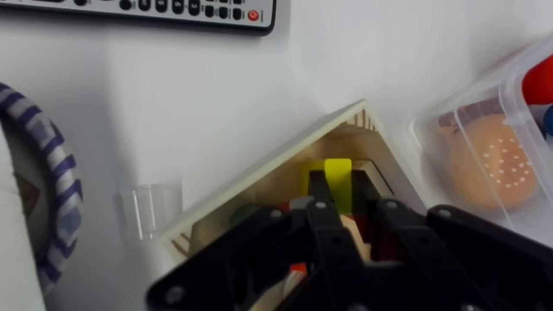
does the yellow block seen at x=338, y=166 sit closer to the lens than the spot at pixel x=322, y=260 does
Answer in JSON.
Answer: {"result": false}
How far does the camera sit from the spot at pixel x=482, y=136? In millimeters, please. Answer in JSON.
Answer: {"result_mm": 223}
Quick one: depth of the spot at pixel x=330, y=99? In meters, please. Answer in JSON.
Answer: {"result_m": 0.241}
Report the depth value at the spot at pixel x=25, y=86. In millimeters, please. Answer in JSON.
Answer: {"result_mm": 206}
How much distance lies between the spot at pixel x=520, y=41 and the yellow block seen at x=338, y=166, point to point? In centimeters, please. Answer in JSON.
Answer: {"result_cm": 22.8}
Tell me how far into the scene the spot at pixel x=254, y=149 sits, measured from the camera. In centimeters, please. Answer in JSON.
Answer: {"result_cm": 23.0}
